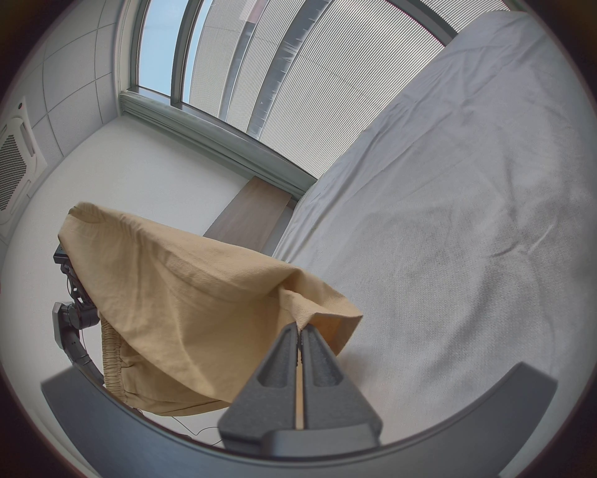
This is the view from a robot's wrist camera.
[INFO] estimated depth of the point at (x=377, y=199): 0.319 metres
[INFO] the point at (x=437, y=299) observed depth: 0.123 metres
[INFO] depth at the point at (x=319, y=181): 1.124 metres
[INFO] the point at (x=208, y=120) or the point at (x=342, y=282) in front: the point at (x=342, y=282)
[INFO] distance camera to the point at (x=445, y=249): 0.139 metres
[INFO] the point at (x=415, y=317) depth value: 0.136 metres
